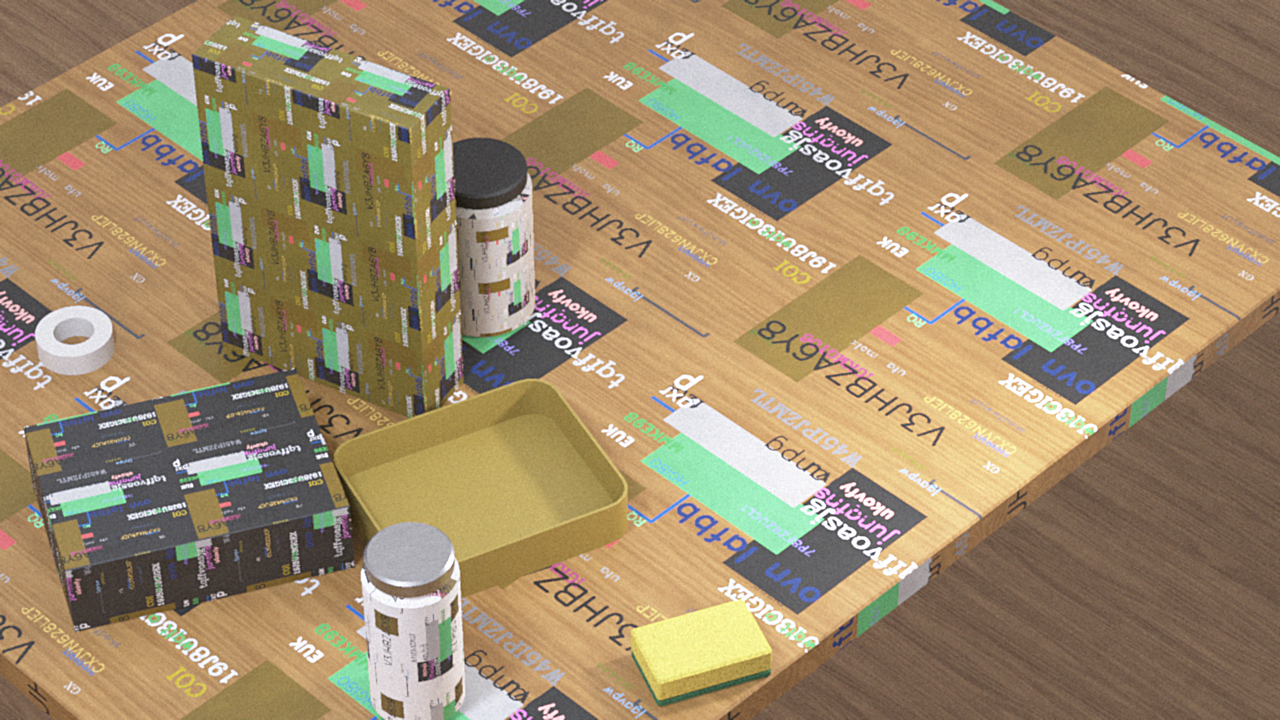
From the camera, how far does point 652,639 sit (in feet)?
7.972

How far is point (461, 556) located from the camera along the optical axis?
8.281 ft

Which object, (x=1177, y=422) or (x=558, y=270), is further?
(x=1177, y=422)

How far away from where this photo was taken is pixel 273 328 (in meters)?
2.654

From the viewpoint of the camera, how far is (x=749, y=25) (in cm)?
301.3

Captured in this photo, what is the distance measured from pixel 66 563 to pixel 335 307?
30.4cm

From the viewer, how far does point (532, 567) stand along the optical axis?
8.244 ft

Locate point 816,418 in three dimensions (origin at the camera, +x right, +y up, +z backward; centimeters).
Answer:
(13.5, -4.5, -263.9)

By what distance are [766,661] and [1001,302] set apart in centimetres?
45.0

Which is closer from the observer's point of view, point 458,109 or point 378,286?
point 378,286

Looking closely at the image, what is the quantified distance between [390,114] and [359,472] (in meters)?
0.294

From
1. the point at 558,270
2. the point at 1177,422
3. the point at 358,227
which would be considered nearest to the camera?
the point at 358,227

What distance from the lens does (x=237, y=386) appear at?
257.1 centimetres

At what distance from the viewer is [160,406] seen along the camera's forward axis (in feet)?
8.383

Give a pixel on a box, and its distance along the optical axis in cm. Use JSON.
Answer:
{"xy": [331, 215], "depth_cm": 254.0}

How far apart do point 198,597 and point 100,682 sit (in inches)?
3.90

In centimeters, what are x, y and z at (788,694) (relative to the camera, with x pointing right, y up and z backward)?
(15.9, -35.9, -370.5)

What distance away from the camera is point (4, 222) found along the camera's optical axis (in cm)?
281.3
